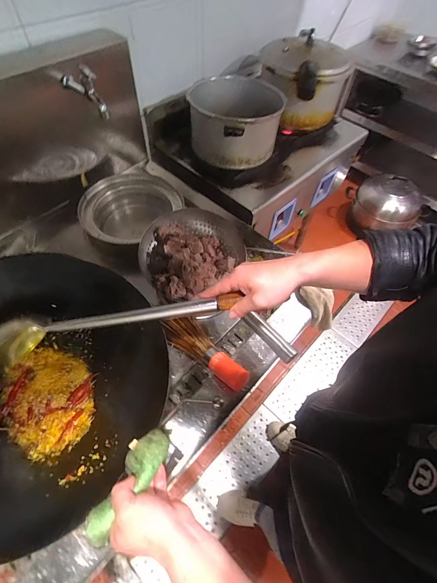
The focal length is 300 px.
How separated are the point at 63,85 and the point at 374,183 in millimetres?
2105

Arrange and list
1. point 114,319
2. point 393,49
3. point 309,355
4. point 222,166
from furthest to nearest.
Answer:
point 393,49
point 309,355
point 222,166
point 114,319

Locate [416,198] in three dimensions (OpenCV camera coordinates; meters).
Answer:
(1.429, -0.669, 2.152)

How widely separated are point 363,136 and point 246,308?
1.389 meters

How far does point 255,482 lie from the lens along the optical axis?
1.291 metres

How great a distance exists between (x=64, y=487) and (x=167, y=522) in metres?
0.220

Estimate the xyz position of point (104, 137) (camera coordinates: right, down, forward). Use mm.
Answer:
(-400, -540, 1047)

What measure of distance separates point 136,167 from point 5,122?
0.427 m

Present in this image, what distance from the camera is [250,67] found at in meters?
1.415

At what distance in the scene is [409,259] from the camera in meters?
0.395

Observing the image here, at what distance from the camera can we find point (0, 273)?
544 millimetres

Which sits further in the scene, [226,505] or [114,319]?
[226,505]

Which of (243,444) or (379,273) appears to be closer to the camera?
(379,273)

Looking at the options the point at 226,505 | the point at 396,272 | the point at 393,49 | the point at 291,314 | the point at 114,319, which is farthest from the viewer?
the point at 393,49

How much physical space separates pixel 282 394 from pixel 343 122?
1323 mm

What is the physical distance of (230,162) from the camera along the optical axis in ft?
3.466

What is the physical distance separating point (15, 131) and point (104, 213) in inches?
11.69

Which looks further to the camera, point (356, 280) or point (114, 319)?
point (114, 319)

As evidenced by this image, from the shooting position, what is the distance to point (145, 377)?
0.533 m

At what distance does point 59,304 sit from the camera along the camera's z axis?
1.997 ft

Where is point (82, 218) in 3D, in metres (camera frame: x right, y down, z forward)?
(-0.397, -0.213, 0.869)

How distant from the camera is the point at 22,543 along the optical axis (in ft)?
1.220

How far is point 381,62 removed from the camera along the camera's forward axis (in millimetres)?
1993
